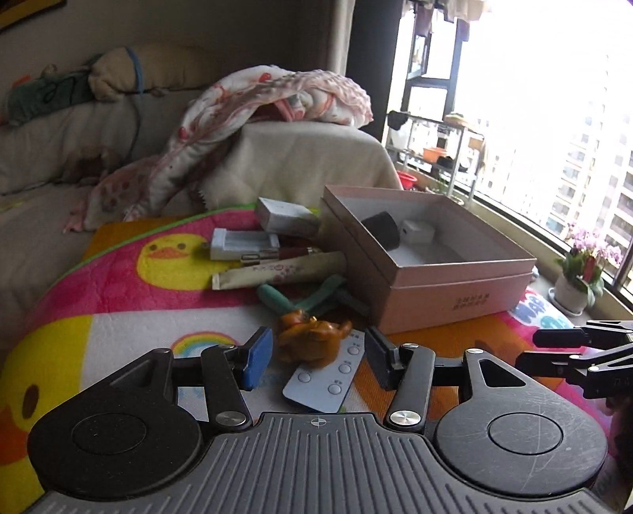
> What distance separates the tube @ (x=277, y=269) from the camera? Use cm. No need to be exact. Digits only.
27
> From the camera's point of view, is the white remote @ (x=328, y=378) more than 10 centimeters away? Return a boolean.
true
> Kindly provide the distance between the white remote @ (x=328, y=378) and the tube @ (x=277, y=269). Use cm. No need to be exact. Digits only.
12
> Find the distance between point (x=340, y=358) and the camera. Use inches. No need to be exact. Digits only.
8
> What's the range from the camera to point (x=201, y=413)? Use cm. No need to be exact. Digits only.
15
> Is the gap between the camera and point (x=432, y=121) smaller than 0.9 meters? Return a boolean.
false
